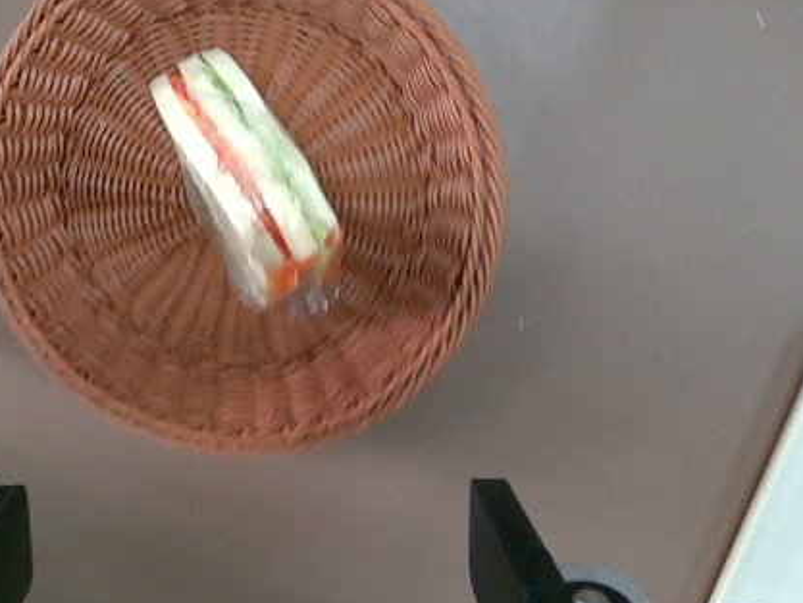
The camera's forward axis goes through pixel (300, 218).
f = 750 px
The sandwich's position minus the fingertip position, in camera axes x forward, y left, z up, units of cm: what is it? (18.9, 1.0, 6.9)
